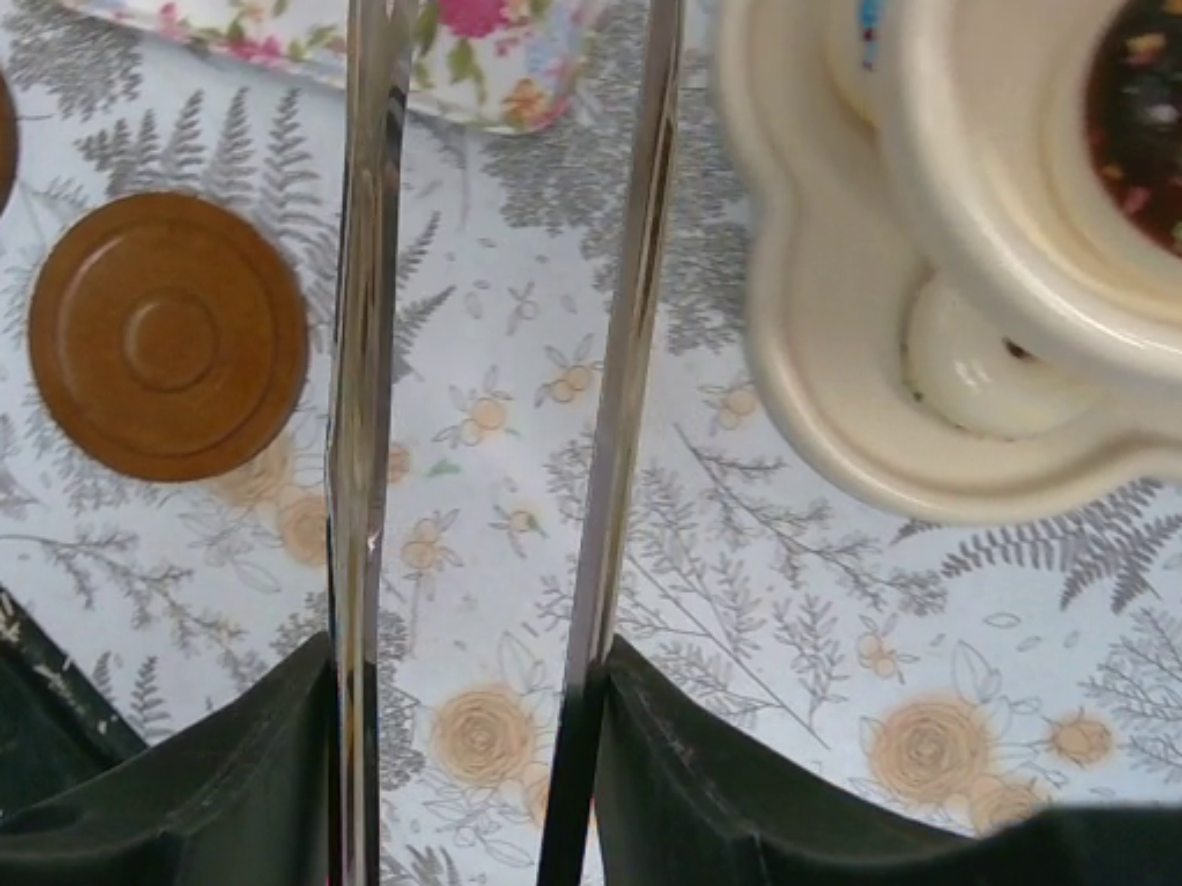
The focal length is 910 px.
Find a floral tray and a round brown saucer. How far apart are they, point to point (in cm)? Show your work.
Floral tray: at (503, 31), depth ≈ 33.1 cm
Round brown saucer: at (167, 336), depth ≈ 34.9 cm
Gap in the image plane ≈ 16.8 cm
Depth gap = 34.9 - 33.1 = 1.8 cm
Straight-line distance = √(gap in the image plane² + depth gap²) = √(16.8² + 1.8²) = 16.9 cm
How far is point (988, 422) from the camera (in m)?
0.309
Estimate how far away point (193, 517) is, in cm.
36.5
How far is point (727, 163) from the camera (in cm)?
33.1
